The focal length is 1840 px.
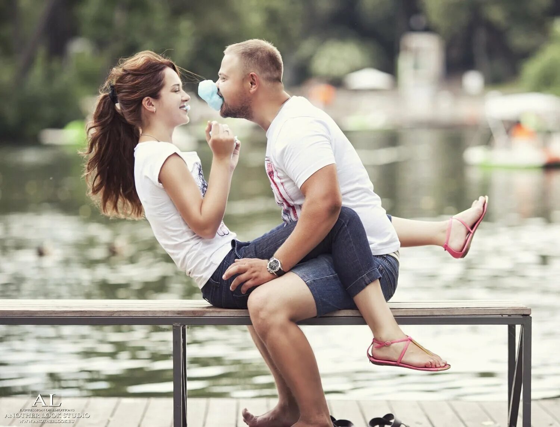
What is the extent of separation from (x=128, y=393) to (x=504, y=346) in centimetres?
280

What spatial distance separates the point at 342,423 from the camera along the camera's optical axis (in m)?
6.51

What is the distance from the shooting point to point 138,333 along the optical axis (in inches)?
488

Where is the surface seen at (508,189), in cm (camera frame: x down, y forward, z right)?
(-44, 3294, 408)

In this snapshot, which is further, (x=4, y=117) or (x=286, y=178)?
(x=4, y=117)

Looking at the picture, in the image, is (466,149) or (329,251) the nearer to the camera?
(329,251)

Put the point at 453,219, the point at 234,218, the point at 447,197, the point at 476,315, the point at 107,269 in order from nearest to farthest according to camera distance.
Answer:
the point at 476,315 < the point at 453,219 < the point at 107,269 < the point at 234,218 < the point at 447,197

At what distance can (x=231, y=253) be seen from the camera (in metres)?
6.37

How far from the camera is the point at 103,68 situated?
2872 inches

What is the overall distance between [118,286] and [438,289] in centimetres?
279

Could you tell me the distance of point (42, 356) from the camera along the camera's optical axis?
11.0 metres

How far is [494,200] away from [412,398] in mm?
20374

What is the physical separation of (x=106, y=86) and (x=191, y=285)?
9.14 m

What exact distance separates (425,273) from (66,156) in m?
35.1

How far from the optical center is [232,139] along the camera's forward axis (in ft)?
20.5

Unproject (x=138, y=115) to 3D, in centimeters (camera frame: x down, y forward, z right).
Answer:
(-35, 661, -51)

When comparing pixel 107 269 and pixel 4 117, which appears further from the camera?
pixel 4 117

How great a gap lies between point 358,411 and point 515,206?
19.9m

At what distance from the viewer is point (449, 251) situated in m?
7.20

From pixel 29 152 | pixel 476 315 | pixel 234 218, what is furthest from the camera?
pixel 29 152

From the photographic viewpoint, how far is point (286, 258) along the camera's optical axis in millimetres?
5984

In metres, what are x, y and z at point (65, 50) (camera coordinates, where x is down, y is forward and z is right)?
(-7.03, 79.62, -9.24)

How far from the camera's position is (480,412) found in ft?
25.0
